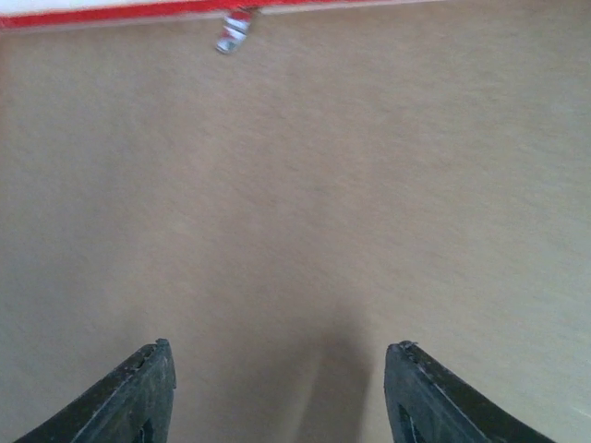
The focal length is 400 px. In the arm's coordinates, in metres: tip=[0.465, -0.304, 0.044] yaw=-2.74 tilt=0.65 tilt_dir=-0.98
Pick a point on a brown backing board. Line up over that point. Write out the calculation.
Brown backing board: pixel (319, 197)
Going straight down, the gripper lands at: (286, 355)
Offset right in the image ≈ 0.011 m
Offset up in the image ≈ 0.045 m
Image right, in the arm's axes = (cos(yaw), sin(yaw)) = (cos(-2.74), sin(-2.74)) = (-0.920, -0.391)
Image up, in the arm's axes = (-sin(yaw), cos(yaw)) = (0.391, -0.920)
Move = offset right * image right + offset up * image up = 0.011 * (-0.920, -0.391) + 0.045 * (0.391, -0.920) = (0.007, -0.046) m
Goal = tip + move = (0.465, -0.304) + (0.007, -0.046) = (0.472, -0.350) m
Length of the move = sqrt(0.007^2 + (-0.046)^2) = 0.047 m
Lined up already (within 0.02 m)? 0.047 >= 0.02, so no
